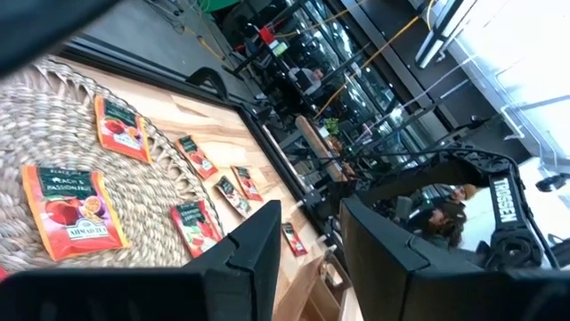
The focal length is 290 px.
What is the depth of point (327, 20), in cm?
369.9
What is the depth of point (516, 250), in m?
0.37
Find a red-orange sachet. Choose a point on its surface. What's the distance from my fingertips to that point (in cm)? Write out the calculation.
Where the fingertips would meet: at (313, 213), depth: about 11.0 cm
Red-orange sachet: at (77, 223), depth: about 21.8 cm
Forward = object depth - fingertip depth = 21.8 - 11.0 = 10.8 cm
Right of the fingertips: about -17.0 cm
Down from the fingertips: about 2.7 cm
Distance = sqrt(forward^2 + right^2 + down^2) = sqrt(10.8^2 + (-17.0)^2 + 2.7^2) = 20.3 cm
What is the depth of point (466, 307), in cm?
4.3
